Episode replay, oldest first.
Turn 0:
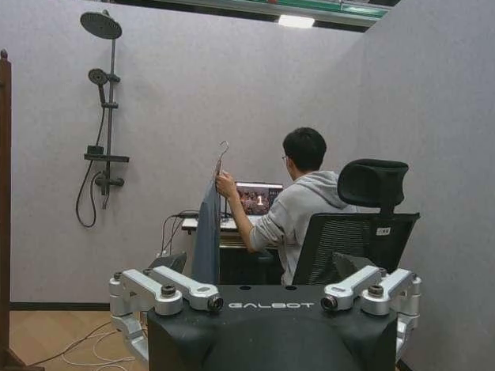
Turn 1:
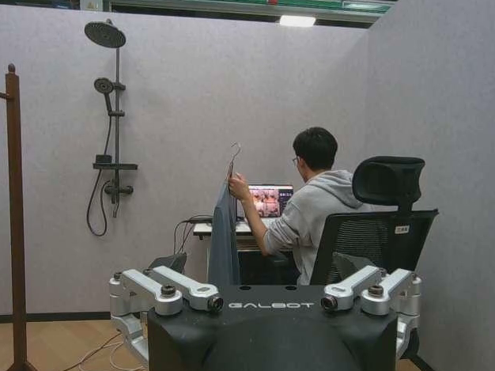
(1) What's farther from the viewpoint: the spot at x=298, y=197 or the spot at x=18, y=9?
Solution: spot at x=18, y=9
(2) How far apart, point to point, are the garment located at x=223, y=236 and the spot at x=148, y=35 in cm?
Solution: 171
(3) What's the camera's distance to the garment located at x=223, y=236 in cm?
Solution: 118
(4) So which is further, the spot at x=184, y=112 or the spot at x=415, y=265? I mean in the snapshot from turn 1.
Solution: spot at x=184, y=112
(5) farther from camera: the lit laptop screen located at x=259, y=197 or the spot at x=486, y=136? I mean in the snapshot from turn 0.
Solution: lit laptop screen located at x=259, y=197
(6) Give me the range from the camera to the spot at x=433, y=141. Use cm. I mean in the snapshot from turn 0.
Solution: 158
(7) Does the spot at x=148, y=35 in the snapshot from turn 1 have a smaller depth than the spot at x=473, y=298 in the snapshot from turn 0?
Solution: no
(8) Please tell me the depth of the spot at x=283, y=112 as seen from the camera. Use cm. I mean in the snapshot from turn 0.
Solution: 230
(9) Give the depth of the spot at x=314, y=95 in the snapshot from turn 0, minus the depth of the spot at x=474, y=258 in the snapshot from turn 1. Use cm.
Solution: 95
